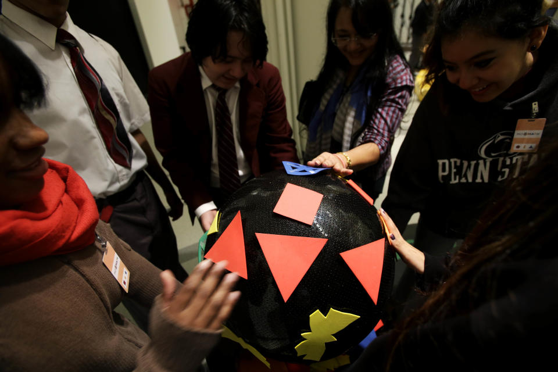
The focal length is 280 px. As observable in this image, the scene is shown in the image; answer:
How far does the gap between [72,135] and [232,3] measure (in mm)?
686

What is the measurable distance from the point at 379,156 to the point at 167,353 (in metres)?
1.03

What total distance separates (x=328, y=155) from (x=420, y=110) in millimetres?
379

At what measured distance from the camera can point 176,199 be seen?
1.42 m

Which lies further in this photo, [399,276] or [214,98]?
[399,276]

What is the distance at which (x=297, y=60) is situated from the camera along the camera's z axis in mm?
2131

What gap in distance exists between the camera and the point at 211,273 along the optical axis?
57 centimetres

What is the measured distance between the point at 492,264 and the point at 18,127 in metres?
0.72

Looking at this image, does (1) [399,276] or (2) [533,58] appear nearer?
(2) [533,58]

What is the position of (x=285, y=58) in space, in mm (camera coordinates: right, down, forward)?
(48, -924, 2059)

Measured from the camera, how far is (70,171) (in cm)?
69

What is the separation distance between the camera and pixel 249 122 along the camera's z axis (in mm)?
1149

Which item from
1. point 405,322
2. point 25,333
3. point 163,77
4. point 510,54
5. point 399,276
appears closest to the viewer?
point 405,322

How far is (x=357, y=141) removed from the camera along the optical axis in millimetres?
1280

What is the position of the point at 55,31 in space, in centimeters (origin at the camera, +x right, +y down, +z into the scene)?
(-71, -49, 90)

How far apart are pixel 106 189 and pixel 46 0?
1.99 feet

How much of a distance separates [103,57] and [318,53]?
4.67ft

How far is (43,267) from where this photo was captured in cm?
56

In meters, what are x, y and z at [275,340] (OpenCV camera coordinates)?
(-0.01, 0.34, 0.62)

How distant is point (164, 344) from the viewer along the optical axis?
54 cm

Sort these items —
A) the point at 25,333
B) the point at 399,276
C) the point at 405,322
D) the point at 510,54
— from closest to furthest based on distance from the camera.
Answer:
the point at 405,322
the point at 25,333
the point at 510,54
the point at 399,276

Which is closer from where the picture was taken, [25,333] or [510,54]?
[25,333]

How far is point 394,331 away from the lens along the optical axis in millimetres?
425
